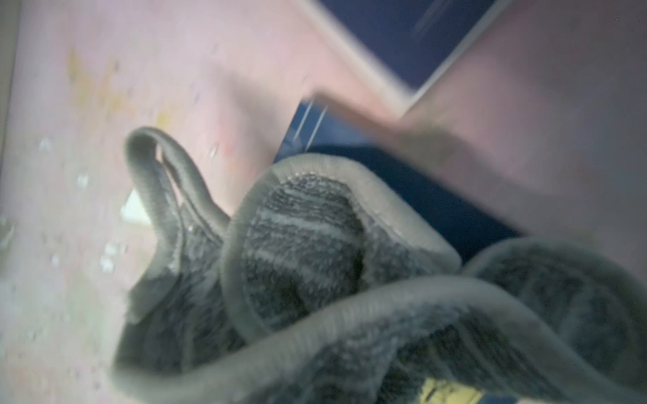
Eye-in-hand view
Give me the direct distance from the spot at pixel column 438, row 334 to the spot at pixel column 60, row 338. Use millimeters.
Somewhere around 200 millimeters.
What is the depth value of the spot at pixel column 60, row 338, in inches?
Close to 5.1 inches.
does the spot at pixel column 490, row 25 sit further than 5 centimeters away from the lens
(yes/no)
yes
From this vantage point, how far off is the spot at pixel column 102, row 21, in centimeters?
Somewhere near 9.5 centimeters.
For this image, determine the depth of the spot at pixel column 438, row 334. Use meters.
The camera is 0.066 meters from the spot at pixel column 438, row 334.
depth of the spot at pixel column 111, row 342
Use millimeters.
126 millimeters from the camera.
